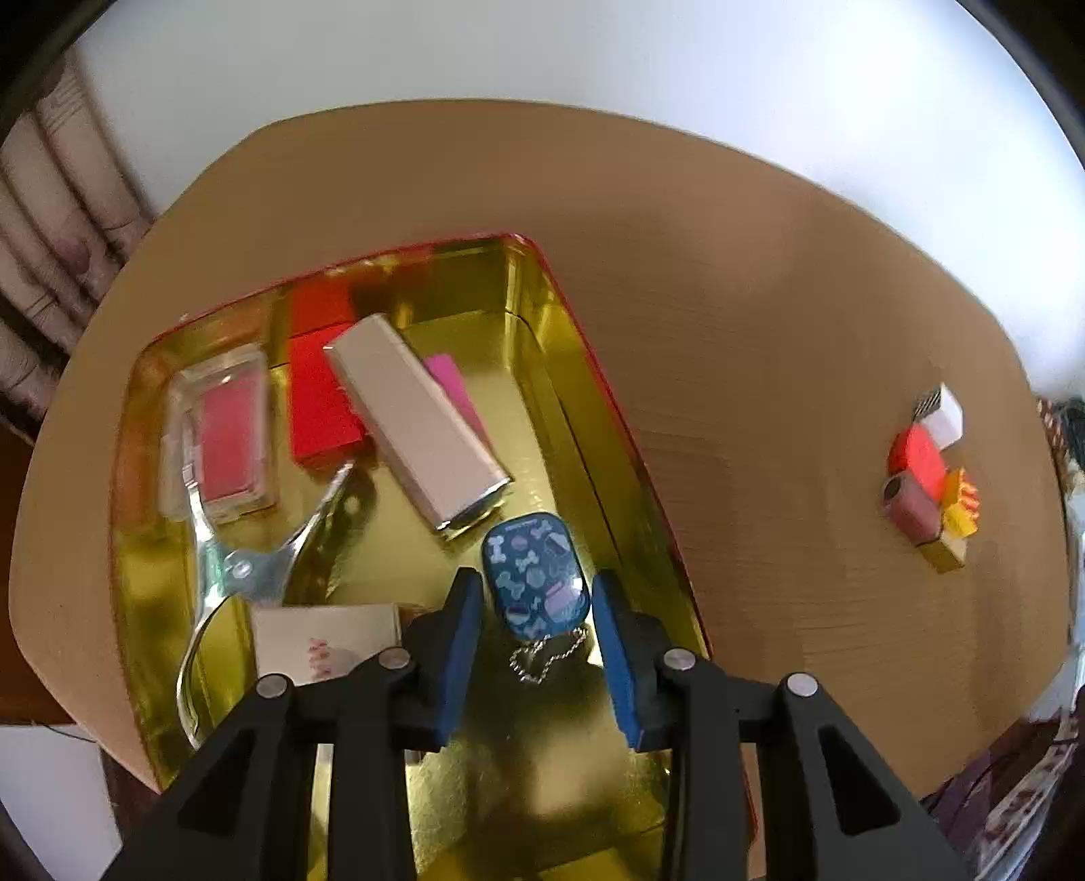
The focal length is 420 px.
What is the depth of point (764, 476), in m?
0.17
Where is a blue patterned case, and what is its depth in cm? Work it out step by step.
Pixel: (529, 555)
Edge pixels: (517, 518), (553, 636)
Span in the image = √((553 - 517)² + (636 - 518)²) = 123 px
Real span ≈ 3.6 cm
Depth = focal length × real span / span in the image = 420 × 3.6 / 123 = 12.3 cm
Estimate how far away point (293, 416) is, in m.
0.14
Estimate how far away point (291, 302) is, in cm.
14.0
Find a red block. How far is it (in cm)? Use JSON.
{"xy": [325, 426], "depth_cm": 14.5}
